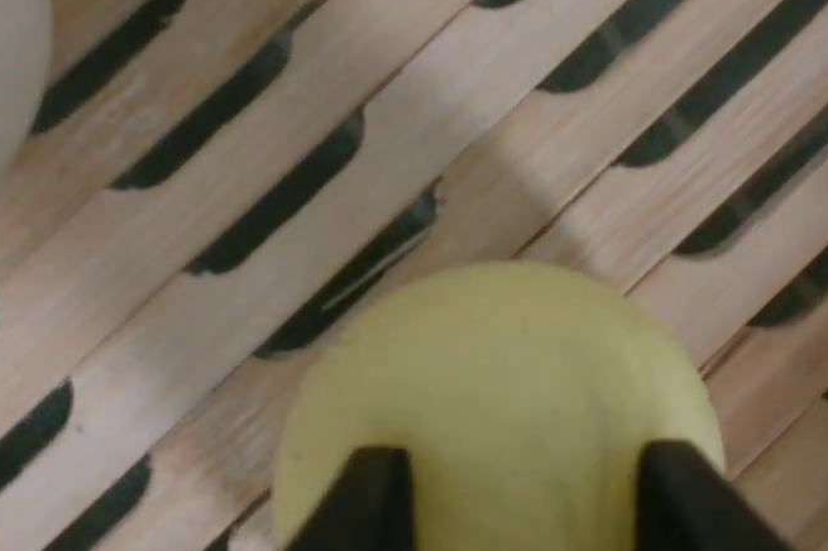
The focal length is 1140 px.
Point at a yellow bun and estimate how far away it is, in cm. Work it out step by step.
Pixel: (507, 374)
Opposite edges: (303, 386), (632, 530)
Apparent span = √((632 - 303)² + (530 - 386)²) = 359 px
Physical span ≈ 3.8 cm
Distance = focal length · physical span / apparent span = 1140 · 3.8 / 359 = 12.1 cm
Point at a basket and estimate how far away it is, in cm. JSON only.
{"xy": [709, 29], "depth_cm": 15.9}
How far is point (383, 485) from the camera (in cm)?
10.3
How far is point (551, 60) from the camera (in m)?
0.16
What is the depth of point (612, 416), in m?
0.11
